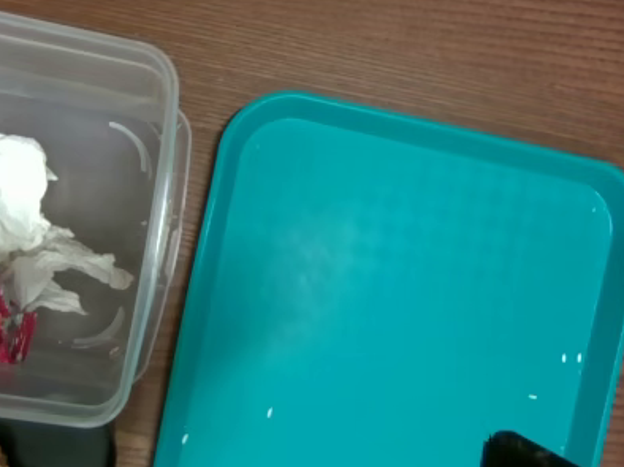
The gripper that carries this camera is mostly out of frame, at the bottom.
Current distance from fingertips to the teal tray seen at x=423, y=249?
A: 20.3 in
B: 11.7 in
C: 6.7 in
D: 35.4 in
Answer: B
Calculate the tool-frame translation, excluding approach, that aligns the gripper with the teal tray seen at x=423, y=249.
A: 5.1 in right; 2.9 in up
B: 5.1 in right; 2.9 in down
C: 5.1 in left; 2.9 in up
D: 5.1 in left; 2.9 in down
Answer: B
